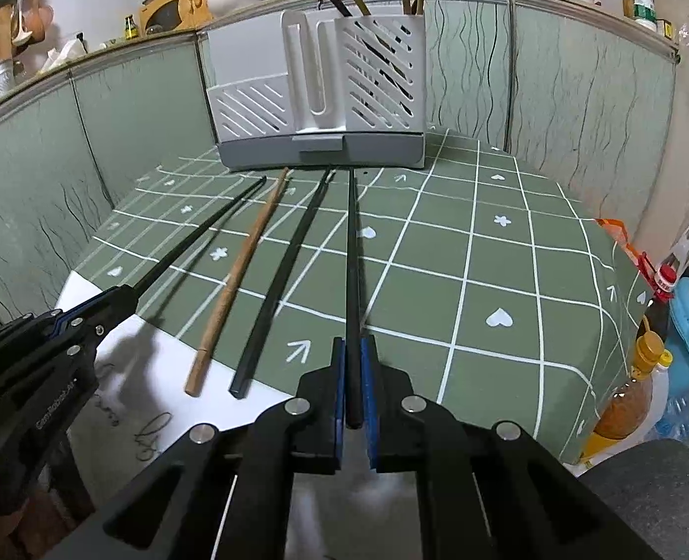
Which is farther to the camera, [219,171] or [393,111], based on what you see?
[219,171]

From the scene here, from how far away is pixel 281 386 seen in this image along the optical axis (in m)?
0.136

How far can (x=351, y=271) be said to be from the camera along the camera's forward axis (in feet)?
0.563

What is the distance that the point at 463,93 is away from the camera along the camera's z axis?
1.815 ft

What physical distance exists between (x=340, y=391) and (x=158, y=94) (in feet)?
3.147

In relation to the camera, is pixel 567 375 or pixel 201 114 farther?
pixel 201 114

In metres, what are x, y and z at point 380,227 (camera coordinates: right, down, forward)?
(0.026, -0.038, 0.219)

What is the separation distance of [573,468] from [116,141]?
3.177ft

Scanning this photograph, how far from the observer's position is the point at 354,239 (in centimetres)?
20.3

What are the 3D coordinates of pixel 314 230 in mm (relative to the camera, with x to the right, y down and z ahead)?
(-22, -37, 224)

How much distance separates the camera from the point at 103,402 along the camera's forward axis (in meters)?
0.124

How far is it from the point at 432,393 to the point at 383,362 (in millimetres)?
27

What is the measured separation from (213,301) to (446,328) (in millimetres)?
138

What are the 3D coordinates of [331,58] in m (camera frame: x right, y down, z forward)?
(-0.013, -0.210, 0.234)

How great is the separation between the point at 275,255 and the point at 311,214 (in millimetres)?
52

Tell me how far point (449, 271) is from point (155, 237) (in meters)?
0.255

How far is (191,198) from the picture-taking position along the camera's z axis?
0.296 meters

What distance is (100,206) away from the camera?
0.591 m

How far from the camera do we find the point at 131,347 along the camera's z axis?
154 mm

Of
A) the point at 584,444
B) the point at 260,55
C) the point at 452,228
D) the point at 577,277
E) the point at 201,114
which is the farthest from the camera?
the point at 201,114

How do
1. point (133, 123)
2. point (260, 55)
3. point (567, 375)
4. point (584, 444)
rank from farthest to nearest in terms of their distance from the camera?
point (133, 123)
point (260, 55)
point (567, 375)
point (584, 444)

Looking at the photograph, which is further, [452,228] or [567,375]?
[452,228]

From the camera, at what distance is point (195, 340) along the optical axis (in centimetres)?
15.7
